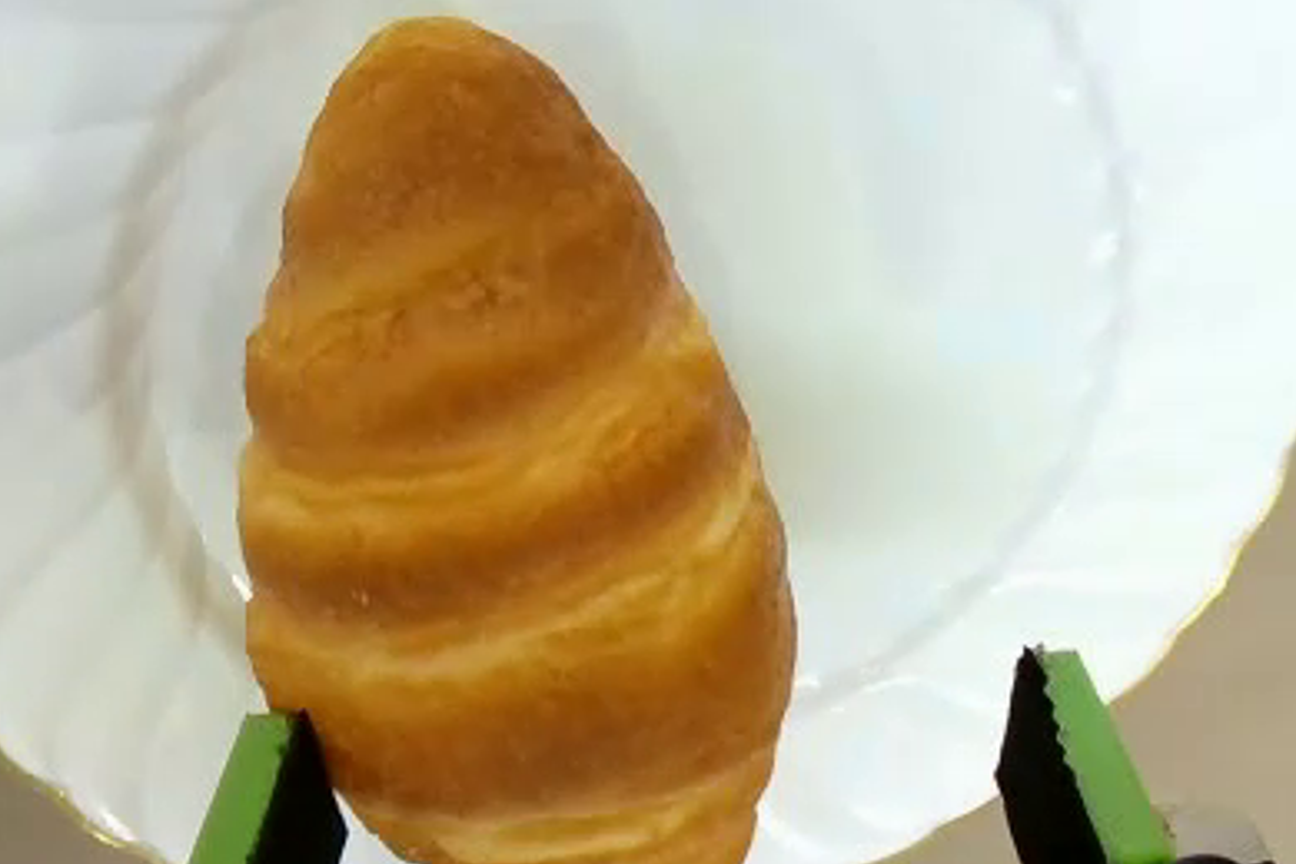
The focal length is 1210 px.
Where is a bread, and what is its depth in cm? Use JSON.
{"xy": [516, 546], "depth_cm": 12.5}
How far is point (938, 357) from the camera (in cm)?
17.0
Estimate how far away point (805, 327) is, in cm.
16.4
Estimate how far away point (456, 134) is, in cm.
12.0
